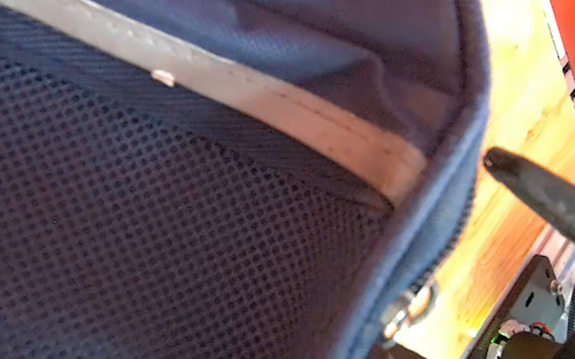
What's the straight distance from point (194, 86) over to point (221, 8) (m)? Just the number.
0.015
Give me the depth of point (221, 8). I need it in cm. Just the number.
8.9
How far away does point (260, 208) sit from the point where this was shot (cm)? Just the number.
9.5
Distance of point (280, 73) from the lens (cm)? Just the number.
9.2
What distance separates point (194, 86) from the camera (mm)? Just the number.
91
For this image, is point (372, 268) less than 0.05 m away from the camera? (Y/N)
N.
